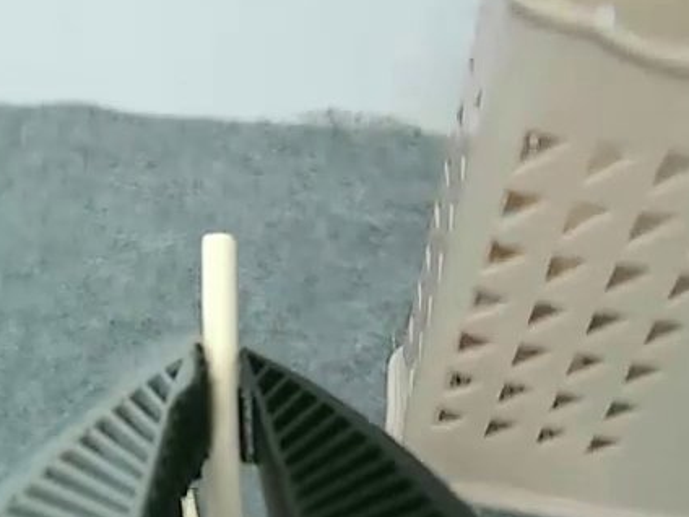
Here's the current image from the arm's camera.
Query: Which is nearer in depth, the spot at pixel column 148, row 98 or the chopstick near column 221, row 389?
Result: chopstick near column 221, row 389
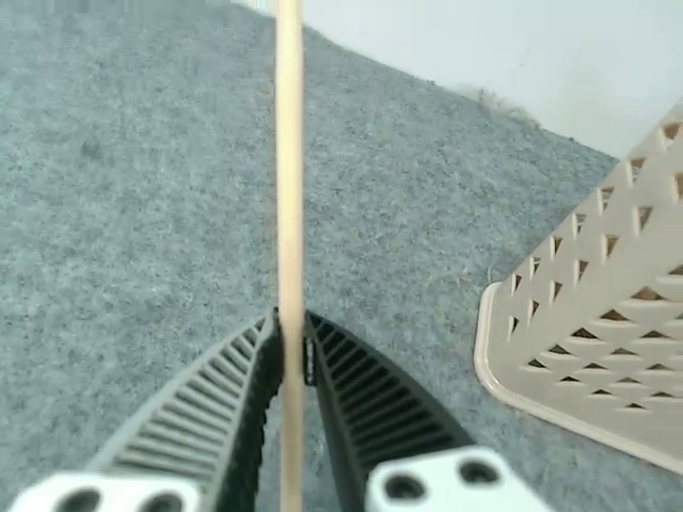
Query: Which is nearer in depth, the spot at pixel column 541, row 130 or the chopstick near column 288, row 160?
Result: chopstick near column 288, row 160
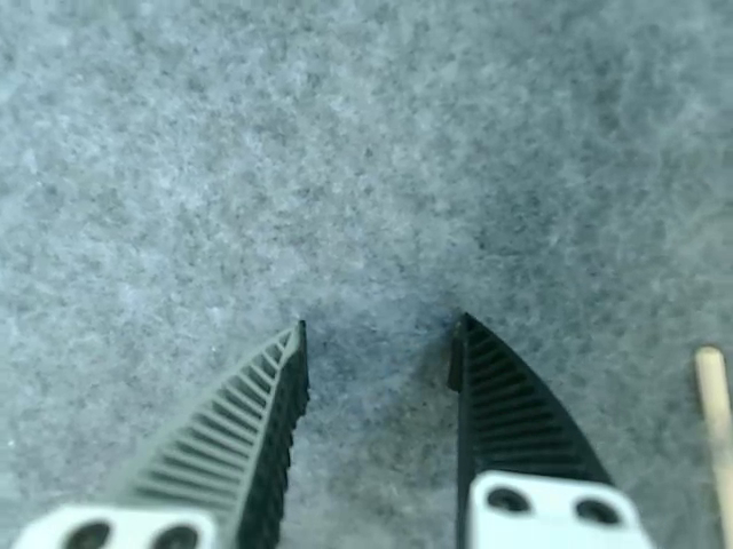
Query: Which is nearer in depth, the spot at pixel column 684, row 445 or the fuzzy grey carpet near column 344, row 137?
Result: fuzzy grey carpet near column 344, row 137
